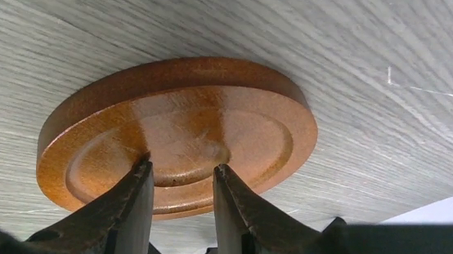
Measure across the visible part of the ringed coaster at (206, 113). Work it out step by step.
Real size ≈ 9.6 cm
Opposite edges: (38, 159), (313, 117)
Size in pixels = sqrt((313 - 38)^2 + (159 - 117)^2) = 278 px
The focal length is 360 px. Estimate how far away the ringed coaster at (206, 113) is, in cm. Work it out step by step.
Depth = focal length * real size / size in pixels = 360 * 9.6 / 278 = 12.4 cm
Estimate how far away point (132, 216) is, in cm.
9.3
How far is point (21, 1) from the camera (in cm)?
7.9
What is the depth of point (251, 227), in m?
0.08
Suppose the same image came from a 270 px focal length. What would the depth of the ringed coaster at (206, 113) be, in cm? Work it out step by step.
Depth = focal length * real size / size in pixels = 270 * 9.6 / 278 = 9.3 cm
